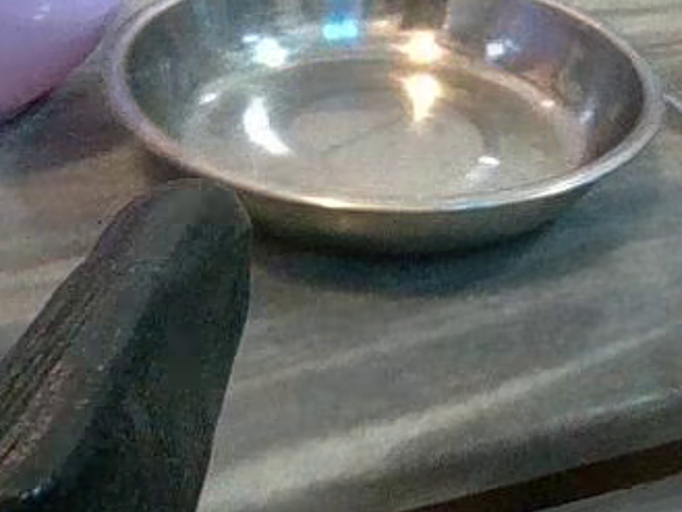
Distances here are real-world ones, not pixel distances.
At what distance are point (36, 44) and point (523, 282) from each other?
0.463ft

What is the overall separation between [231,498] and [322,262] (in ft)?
0.22

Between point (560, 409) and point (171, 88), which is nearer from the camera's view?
point (560, 409)

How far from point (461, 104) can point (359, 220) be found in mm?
96

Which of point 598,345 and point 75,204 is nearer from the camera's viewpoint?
point 598,345

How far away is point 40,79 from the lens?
240mm

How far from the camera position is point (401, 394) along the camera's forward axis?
179 mm

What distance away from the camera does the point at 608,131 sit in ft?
0.79

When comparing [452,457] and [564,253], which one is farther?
[564,253]

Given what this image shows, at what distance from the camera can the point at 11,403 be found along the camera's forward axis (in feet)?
0.21

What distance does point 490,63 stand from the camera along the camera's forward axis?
0.924 feet

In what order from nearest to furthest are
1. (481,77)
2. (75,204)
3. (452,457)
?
(452,457) < (75,204) < (481,77)

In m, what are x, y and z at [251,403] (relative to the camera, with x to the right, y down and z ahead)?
(-0.018, 0.030, 0.177)

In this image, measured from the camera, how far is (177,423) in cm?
8.0

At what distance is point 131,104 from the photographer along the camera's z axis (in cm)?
22.0

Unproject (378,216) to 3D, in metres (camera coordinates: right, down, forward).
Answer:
(0.009, -0.009, 0.189)

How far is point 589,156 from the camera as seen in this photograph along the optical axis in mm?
239

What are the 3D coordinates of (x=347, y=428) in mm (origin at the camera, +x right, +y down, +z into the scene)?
(2, 34, 172)

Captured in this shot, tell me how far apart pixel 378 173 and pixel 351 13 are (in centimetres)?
7.6

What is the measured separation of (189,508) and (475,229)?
4.79 inches

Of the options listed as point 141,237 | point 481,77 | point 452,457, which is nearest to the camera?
point 141,237

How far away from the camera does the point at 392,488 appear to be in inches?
6.72

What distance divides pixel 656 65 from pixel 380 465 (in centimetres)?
21.6
